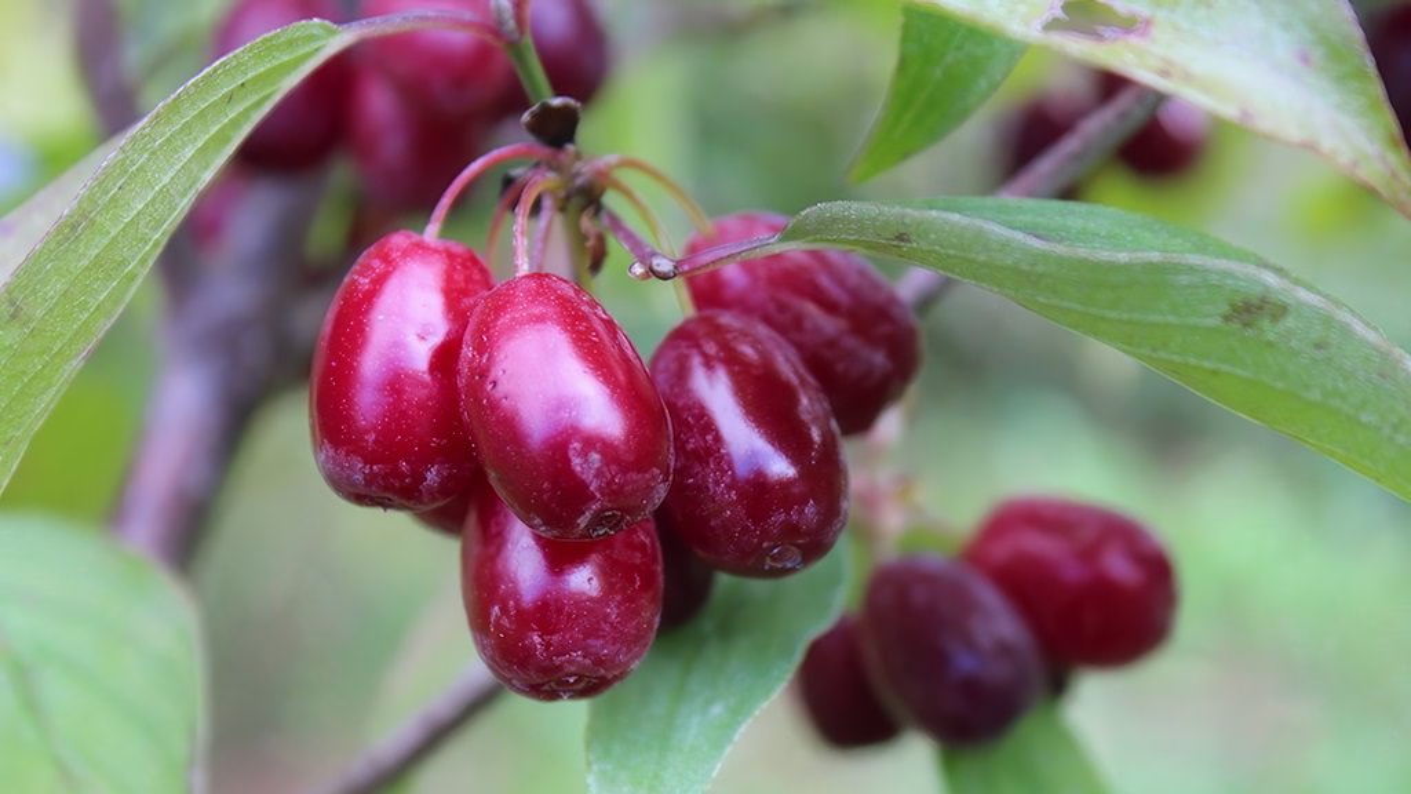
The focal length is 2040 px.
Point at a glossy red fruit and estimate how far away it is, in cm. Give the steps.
Location: (397, 377)
Opposite edges: (379, 506), (411, 232)
Apparent size = √((411 - 379)² + (506 - 232)²) = 276 px
Actual size ≈ 1.7 cm
Depth = focal length × actual size / apparent size = 2040 × 1.7 / 276 = 12.6 cm
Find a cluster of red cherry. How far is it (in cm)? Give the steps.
Location: (991, 625)
Opposite edges: (805, 703), (1163, 552)
Apparent size = √((1163 - 805)² + (703 - 552)²) = 389 px
Actual size ≈ 3.2 cm
Depth = focal length × actual size / apparent size = 2040 × 3.2 / 389 = 16.8 cm
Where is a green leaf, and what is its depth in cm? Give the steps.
Location: (1024, 761)
Opposite edges: (943, 769), (1086, 756)
Apparent size = √((1086 - 943)² + (769 - 756)²) = 144 px
Actual size ≈ 1.2 cm
Depth = focal length × actual size / apparent size = 2040 × 1.2 / 144 = 17.0 cm
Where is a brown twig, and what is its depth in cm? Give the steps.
Location: (1052, 172)
Opposite edges: (901, 299), (1154, 91)
Apparent size = √((1154 - 901)² + (299 - 91)²) = 328 px
Actual size ≈ 2.6 cm
Depth = focal length × actual size / apparent size = 2040 × 2.6 / 328 = 16.2 cm
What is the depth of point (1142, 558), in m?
0.167
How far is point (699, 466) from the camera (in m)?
0.128
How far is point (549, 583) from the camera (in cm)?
12.5
